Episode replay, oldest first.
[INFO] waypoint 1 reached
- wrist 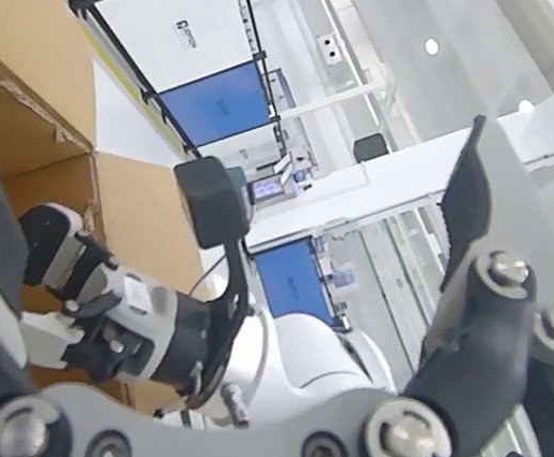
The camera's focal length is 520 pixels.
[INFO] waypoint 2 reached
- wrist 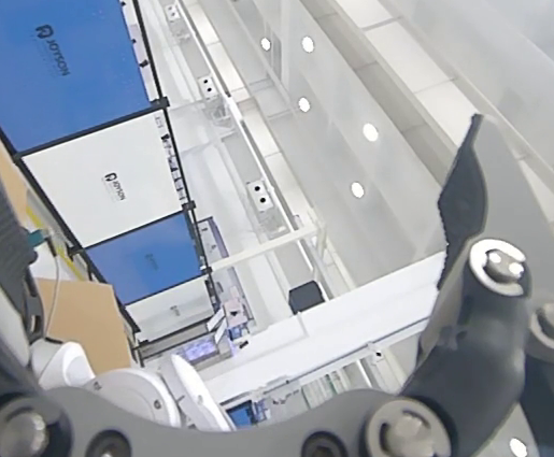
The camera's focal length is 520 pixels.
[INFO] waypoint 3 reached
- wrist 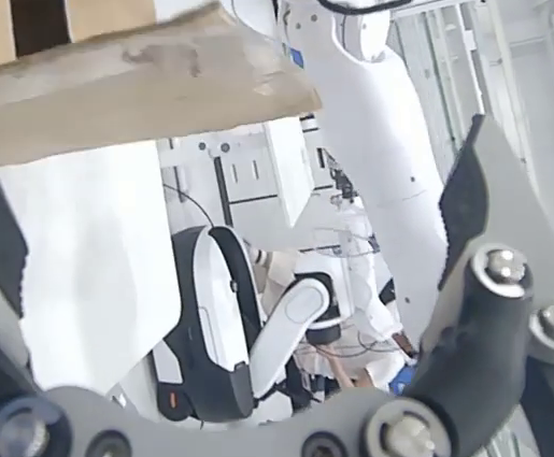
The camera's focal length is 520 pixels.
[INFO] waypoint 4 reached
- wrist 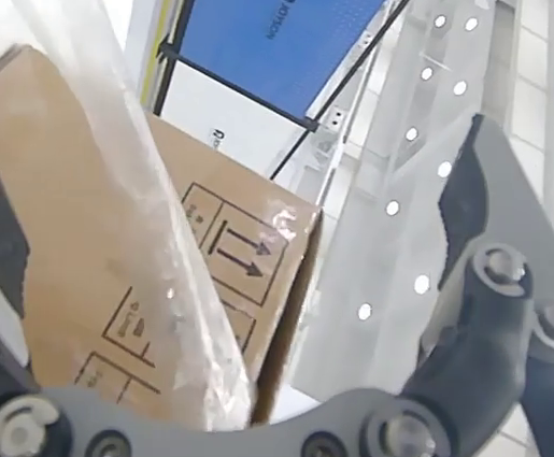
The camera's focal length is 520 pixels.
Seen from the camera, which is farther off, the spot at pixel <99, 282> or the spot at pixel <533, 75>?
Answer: the spot at pixel <533, 75>
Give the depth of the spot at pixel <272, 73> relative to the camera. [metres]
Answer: 3.20 m
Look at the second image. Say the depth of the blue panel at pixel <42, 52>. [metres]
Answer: 2.72 m
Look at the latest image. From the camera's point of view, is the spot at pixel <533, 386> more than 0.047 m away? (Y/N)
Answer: Y
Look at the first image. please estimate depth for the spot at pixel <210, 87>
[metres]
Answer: 4.73 m
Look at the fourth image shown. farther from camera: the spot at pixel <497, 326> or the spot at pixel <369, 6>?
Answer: the spot at pixel <369, 6>
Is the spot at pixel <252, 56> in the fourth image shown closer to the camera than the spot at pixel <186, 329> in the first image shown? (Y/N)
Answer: N
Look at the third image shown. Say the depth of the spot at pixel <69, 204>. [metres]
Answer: 0.54 m
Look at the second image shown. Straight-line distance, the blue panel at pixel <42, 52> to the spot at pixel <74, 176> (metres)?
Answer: 1.28 m
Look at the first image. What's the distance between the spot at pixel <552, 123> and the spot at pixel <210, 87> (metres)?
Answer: 5.05 m
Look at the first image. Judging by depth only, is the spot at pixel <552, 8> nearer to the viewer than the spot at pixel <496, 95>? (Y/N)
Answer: Y
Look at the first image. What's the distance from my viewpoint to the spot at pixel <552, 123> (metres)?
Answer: 7.26 m
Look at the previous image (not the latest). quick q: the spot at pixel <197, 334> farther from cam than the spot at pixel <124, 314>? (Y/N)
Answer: Y
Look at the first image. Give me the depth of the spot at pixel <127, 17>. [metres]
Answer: 3.39 m
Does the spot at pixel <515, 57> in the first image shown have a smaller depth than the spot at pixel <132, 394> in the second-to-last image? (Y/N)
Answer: N
